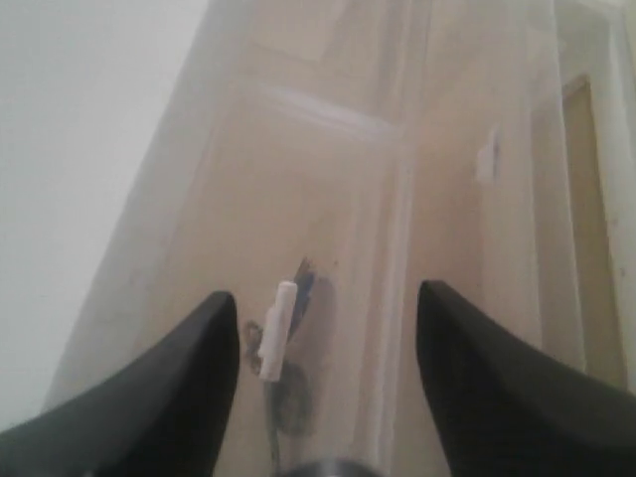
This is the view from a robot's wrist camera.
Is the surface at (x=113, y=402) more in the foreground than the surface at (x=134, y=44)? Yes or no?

Yes

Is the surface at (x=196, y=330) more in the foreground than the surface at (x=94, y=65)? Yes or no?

Yes

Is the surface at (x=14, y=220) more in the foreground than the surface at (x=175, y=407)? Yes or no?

No

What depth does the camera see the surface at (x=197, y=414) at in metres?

0.098 m

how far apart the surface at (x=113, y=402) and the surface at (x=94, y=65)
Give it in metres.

0.396 m

